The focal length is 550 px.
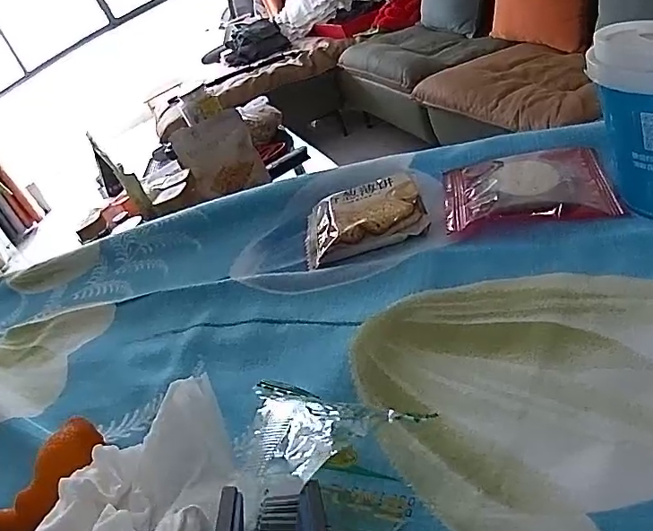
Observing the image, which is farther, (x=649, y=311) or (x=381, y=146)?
(x=381, y=146)

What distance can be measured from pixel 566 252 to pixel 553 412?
0.263 ft

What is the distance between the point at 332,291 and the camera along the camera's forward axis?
0.24 meters

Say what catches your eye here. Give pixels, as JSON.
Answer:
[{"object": "clear wrapper", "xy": [305, 465]}]

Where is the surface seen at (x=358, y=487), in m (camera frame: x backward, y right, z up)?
(-0.154, 0.010, -0.065)

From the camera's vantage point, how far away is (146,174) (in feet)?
4.46

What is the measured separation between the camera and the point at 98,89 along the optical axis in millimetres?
4480

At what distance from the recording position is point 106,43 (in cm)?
440.7

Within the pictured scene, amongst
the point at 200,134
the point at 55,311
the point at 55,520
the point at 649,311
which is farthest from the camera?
the point at 200,134

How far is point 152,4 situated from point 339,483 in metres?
5.16

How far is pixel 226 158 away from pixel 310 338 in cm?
93.6

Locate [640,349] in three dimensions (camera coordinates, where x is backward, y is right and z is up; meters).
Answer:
(-0.158, 0.104, -0.022)

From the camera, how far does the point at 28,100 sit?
13.917 feet

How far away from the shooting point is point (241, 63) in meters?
2.74

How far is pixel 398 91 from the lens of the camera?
1789mm

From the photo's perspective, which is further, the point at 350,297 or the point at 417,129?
the point at 417,129

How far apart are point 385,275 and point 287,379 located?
0.208ft

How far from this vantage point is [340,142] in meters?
2.38
